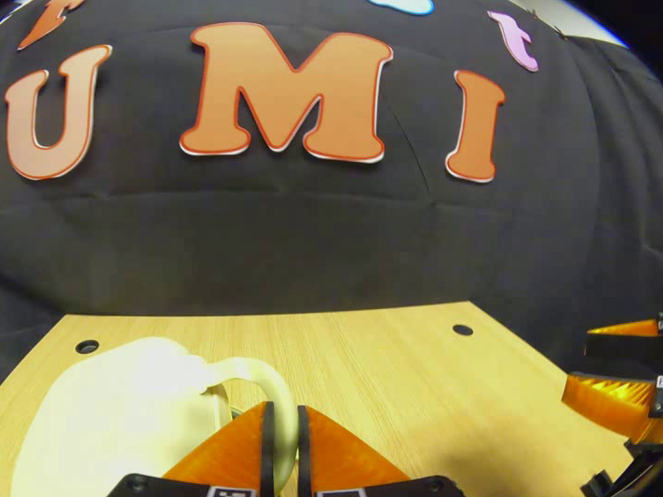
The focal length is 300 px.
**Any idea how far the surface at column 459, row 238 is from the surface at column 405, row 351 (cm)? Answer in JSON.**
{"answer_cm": 34.4}

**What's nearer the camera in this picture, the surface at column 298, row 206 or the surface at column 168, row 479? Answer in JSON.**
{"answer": "surface at column 168, row 479"}

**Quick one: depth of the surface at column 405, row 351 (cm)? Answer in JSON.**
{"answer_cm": 59.6}

